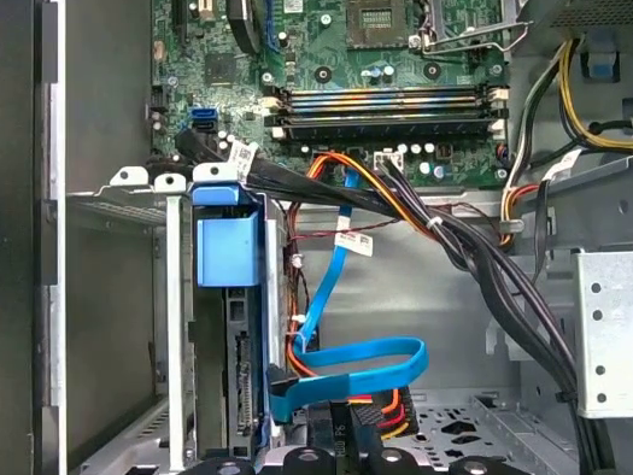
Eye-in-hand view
### Which object has the greater depth, the disk at <234, 344> or the spot at <400, 158>?
The spot at <400, 158>.

### Which object has the greater depth, the spot at <99, 57> or the spot at <207, 445>?
The spot at <99, 57>.

### Which object has the greater depth, the spot at <421, 162> or the spot at <107, 311>?
The spot at <421, 162>.

### Work out how far the spot at <357, 28> is from the camera's viewpoint. Measure in centimetres. A rough figure will do.
33 cm.

### The spot at <189, 121> — depth? Measure in centimetres. A rough figure will do.
33 cm.

